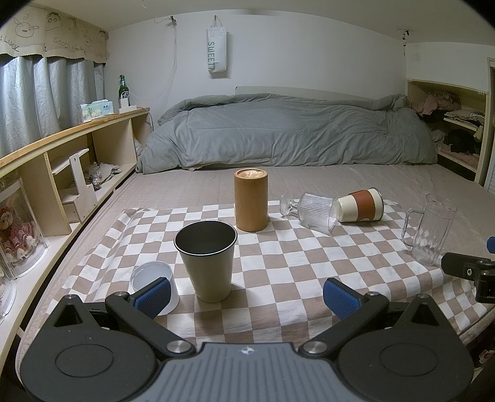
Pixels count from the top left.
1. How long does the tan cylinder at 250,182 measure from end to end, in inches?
Somewhere around 5.2 in.
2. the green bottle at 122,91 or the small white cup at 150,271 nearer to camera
Should be the small white cup.
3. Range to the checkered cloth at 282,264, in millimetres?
390 mm, roughly.
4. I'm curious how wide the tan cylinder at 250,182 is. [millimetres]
Something like 65 mm.
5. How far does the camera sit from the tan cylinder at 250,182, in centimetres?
The tan cylinder at 250,182 sits about 43.3 cm away.
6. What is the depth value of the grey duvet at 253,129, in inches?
I'd estimate 42.2 in.
